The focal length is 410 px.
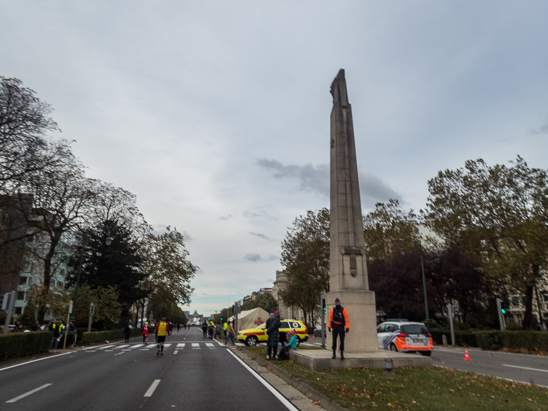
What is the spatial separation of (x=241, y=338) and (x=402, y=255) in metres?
20.1

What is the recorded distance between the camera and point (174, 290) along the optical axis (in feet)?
164

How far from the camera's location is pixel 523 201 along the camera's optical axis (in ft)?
110

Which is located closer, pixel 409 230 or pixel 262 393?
pixel 262 393

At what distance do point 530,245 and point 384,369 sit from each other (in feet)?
73.8

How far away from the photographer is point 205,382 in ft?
35.3

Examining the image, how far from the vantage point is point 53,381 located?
10.9m

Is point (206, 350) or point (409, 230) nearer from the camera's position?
point (206, 350)

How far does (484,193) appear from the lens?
3528 cm

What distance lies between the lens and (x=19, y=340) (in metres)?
17.7

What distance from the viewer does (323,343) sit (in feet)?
62.0

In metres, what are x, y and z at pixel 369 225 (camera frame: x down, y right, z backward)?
(2.29, 11.09, -47.66)

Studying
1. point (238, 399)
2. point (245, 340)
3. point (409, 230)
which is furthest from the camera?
point (409, 230)

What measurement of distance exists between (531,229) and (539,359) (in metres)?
13.6

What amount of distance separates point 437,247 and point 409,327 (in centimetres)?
2707

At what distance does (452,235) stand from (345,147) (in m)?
26.1

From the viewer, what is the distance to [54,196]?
29.5m

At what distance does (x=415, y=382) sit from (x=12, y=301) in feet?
54.9

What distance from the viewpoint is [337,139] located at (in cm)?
1719

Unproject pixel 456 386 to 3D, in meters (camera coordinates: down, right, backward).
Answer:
(3.94, 3.98, -8.95)

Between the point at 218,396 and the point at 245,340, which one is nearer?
the point at 218,396

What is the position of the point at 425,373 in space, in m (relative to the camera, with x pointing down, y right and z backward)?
(4.43, 4.01, -10.86)

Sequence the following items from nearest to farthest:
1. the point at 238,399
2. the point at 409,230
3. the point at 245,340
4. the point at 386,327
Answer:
1. the point at 238,399
2. the point at 386,327
3. the point at 245,340
4. the point at 409,230
